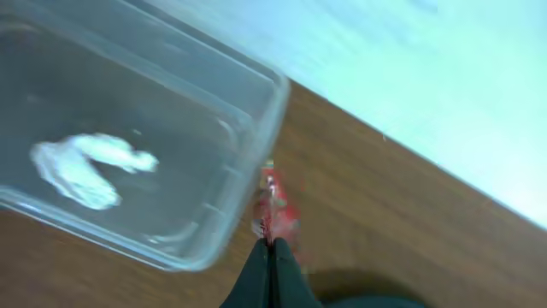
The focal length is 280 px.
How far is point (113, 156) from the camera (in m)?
0.266
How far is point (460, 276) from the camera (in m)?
0.364
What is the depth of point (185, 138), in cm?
31.4
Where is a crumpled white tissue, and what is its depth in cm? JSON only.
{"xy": [85, 167], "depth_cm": 24.8}
